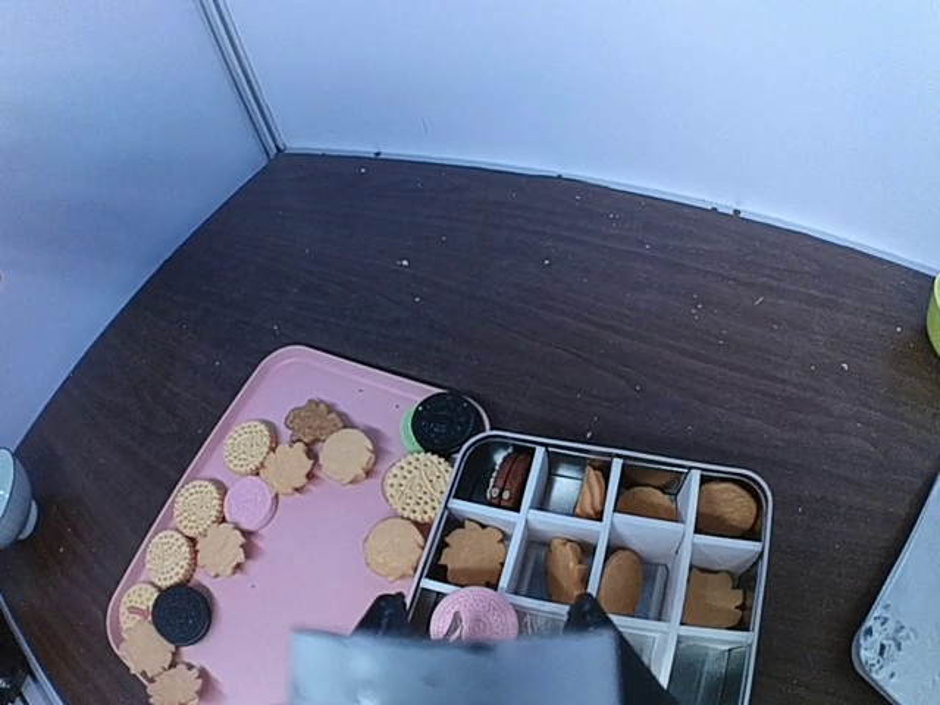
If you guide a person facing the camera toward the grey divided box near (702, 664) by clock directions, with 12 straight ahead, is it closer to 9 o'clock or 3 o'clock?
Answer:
9 o'clock
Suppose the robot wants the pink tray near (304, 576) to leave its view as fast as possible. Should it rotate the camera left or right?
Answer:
right
